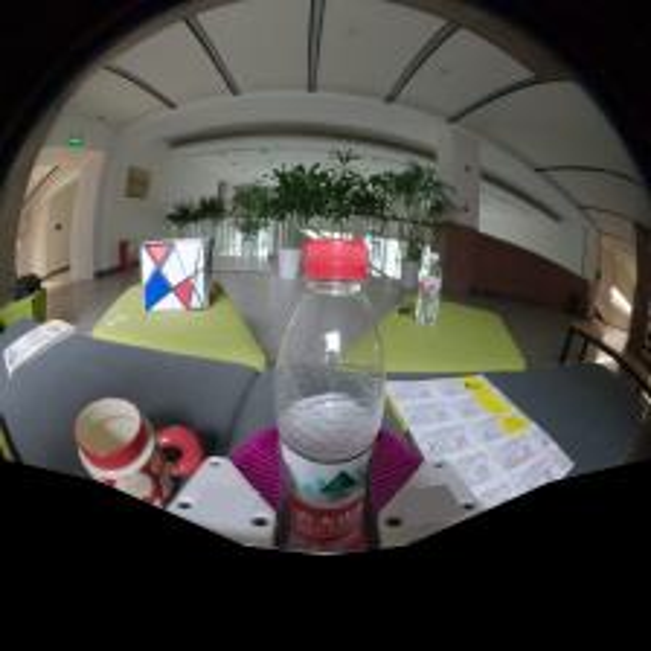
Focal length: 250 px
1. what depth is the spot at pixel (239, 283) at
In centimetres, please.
320.5 centimetres.
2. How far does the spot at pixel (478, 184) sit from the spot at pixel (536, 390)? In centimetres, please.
roughly 444.0 centimetres
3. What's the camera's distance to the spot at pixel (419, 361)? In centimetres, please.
Looks like 53.5 centimetres.
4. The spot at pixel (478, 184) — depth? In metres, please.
Roughly 3.301 metres from the viewpoint.
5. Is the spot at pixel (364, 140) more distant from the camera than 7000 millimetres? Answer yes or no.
no
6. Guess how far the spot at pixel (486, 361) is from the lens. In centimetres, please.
I'd estimate 54.9 centimetres.
